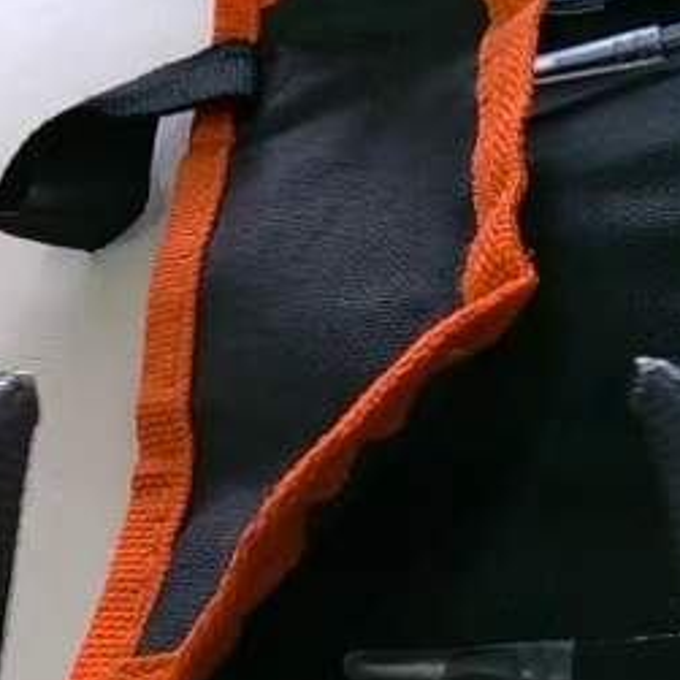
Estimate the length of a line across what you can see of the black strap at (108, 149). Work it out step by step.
Real span ~ 4.5 cm
Endpoints: (27, 240), (194, 54)
Span in the image = sqrt((194 - 27)**2 + (240 - 54)**2) = 250 px
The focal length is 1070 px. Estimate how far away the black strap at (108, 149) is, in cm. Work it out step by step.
Depth = focal length * real span / span in the image = 1070 * 4.5 / 250 = 19.3 cm
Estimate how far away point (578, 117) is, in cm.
15.4
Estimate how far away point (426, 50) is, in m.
0.173
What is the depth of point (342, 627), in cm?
12.8
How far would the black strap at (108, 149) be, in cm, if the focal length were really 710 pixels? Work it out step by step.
Depth = focal length * real span / span in the image = 710 * 4.5 / 250 = 12.8 cm
